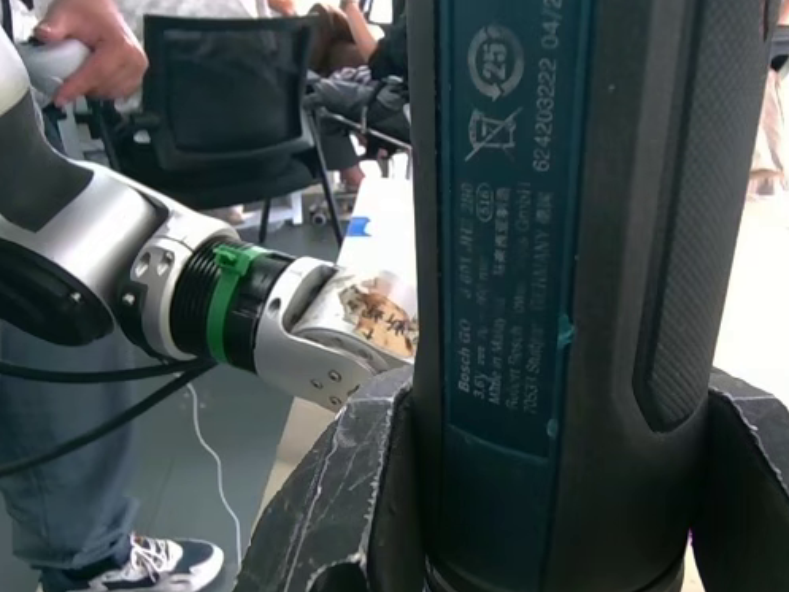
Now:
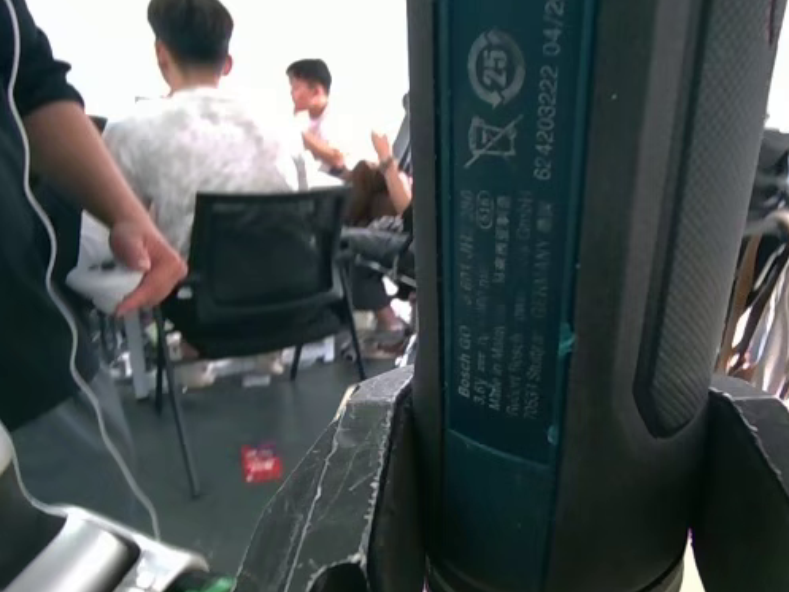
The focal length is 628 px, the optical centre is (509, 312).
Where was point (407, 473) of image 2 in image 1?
on the gripper
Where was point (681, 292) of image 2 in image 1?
on the gripper
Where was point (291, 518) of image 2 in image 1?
on the gripper
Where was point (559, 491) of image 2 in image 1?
on the gripper
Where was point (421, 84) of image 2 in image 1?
on the gripper
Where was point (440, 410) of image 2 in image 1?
on the gripper
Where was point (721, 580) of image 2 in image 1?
on the gripper
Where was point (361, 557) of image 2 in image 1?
on the gripper
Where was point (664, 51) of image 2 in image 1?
on the gripper
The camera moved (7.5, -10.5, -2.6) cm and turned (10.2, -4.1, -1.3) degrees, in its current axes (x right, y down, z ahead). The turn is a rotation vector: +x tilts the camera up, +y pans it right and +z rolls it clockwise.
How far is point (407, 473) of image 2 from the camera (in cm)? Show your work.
Match in image 1: it moves with the camera, so can't triangulate
Estimated depth ≈ 7.3 cm
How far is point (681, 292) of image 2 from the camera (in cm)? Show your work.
Match in image 1: it moves with the camera, so can't triangulate
Estimated depth ≈ 6.2 cm
